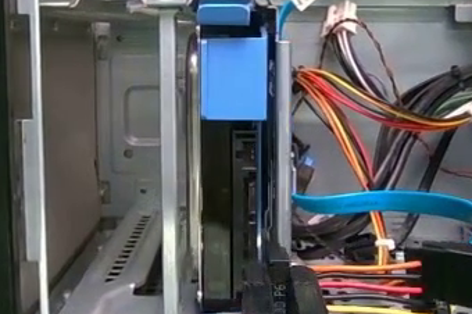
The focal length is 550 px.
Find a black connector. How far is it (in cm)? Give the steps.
Pixel: (453, 267)
Edge pixels: (447, 301), (452, 242)
Span in the image = √((452 − 447)² + (301 − 242)²) = 59 px
Physical span ≈ 1.4 cm
Depth = focal length × physical span ÷ span in the image = 550 × 1.4 ÷ 59 = 13.1 cm
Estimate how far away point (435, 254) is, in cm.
13.2
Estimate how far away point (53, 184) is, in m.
0.24
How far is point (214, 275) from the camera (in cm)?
18.4
